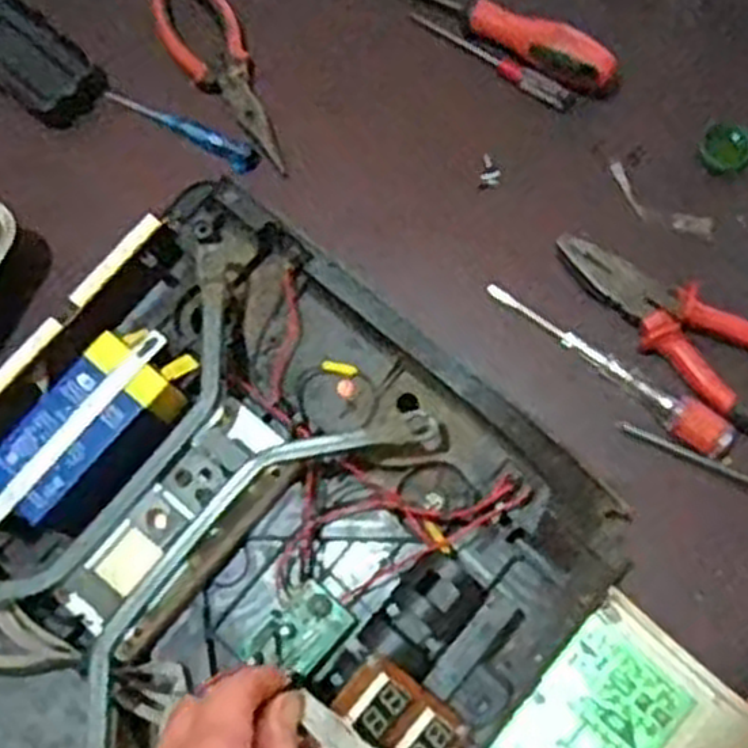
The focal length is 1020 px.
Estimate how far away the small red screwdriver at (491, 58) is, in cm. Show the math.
Opposite edges: (411, 14), (571, 106)
Physical span across the line of sight ≈ 12.0 cm
Span in pixels = √((571 − 411)² + (106 − 14)²) = 185 px
Depth = focal length × physical span / span in pixels = 1020 × 12.0 / 185 = 66.2 cm
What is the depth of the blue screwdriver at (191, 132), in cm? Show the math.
Opposite edges: (110, 91), (252, 171)
Physical span across the line of sight ≈ 10.5 cm
Span in pixels = √((252 − 110)² + (171 − 91)²) = 163 px
Depth = focal length × physical span / span in pixels = 1020 × 10.5 / 163 = 65.7 cm
